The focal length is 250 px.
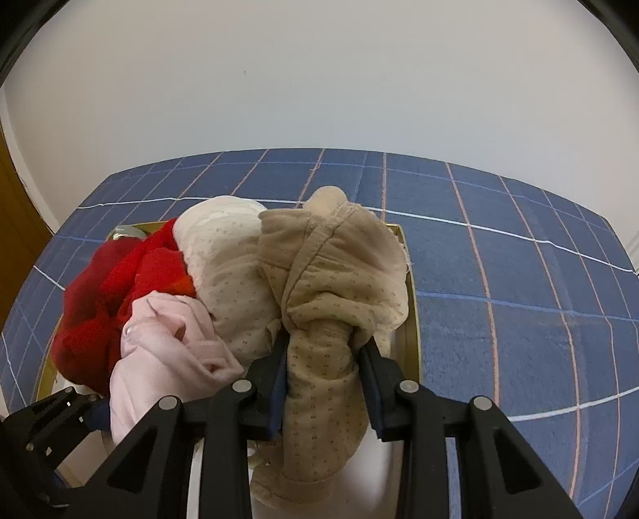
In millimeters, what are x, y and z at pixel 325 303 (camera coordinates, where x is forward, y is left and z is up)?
(99, -2, -18)

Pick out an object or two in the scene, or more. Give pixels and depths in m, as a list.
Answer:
- blue checked cloth [524,319]: 0.179 m

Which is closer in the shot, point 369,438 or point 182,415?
point 182,415

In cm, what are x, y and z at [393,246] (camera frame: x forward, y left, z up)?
(11.1, -3.4, 0.6)

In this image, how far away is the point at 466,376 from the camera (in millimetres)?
157

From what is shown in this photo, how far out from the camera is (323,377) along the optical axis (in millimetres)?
94

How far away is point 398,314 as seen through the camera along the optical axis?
0.355 ft

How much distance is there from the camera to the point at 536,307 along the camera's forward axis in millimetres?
185

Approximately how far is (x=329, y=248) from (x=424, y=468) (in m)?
0.086

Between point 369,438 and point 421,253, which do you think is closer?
point 369,438

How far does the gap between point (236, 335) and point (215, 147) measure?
1.478 feet

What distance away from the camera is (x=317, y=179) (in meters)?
0.344

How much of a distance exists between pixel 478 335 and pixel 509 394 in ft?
0.206

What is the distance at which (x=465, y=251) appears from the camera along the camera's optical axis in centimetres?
24.2

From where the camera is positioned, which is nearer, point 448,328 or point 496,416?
point 496,416

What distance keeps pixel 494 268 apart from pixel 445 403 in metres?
0.218

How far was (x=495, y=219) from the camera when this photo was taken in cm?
27.5

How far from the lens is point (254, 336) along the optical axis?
118mm
